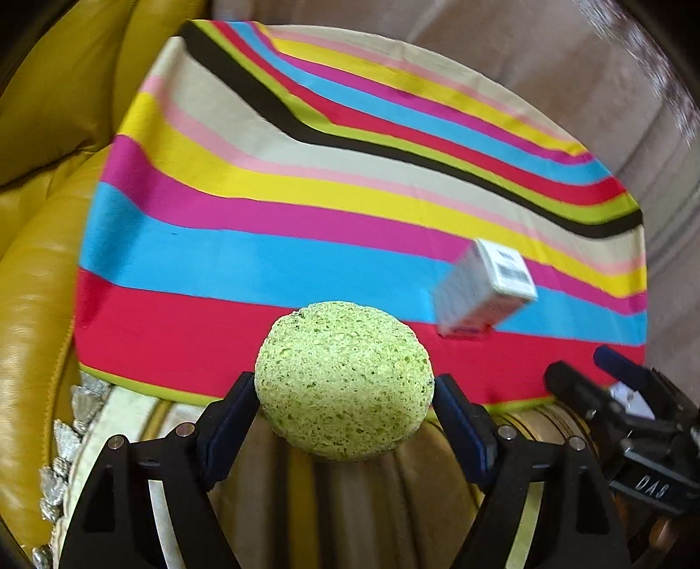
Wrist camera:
the round green sponge camera depth	0.10 metres
front-most of the point at <271, 386>, the box	the point at <271, 386>
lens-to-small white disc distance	not visible
depth at the point at <404, 430>	0.10 metres
the point at <456, 376> observed depth	0.18 metres
more distant of the striped cloth at pixel <306, 244> / the point at <369, 129>	the point at <369, 129>
